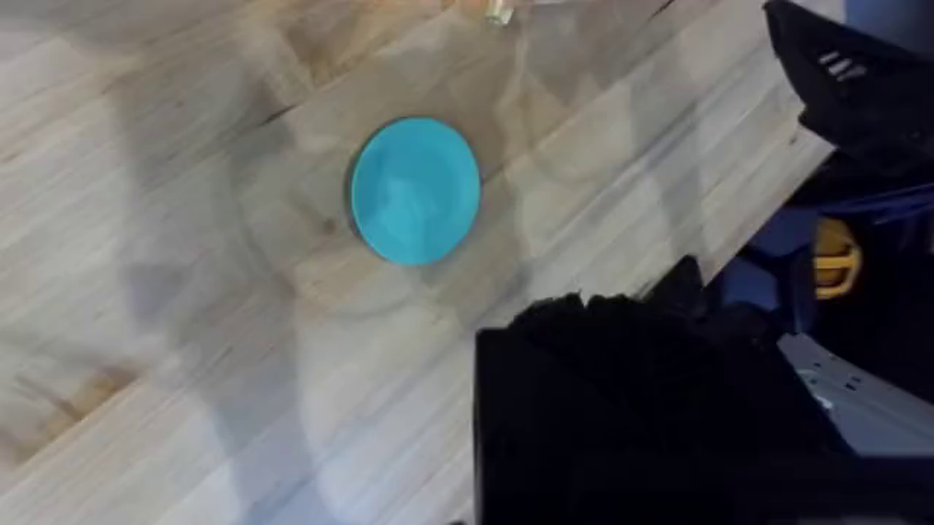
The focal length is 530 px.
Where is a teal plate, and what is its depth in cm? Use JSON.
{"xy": [416, 172], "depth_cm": 41.8}
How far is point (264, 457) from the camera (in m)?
0.407
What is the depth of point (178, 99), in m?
0.325
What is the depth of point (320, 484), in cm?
44.0
